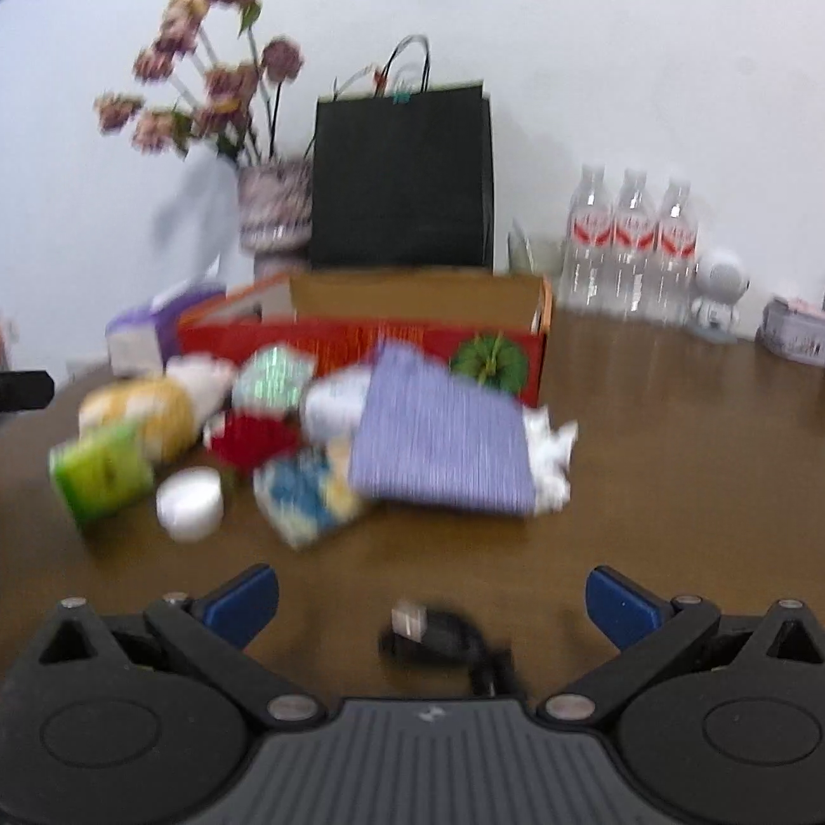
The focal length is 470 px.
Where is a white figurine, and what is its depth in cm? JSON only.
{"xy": [718, 285], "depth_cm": 53.9}
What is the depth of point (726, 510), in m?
0.256
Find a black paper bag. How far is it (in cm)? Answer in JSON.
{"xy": [405, 176], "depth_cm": 55.2}
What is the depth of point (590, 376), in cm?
43.4
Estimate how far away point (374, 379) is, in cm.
28.6
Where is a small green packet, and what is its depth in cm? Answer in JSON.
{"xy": [101, 471], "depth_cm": 24.2}
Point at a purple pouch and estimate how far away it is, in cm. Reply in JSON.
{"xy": [436, 436], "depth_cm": 25.7}
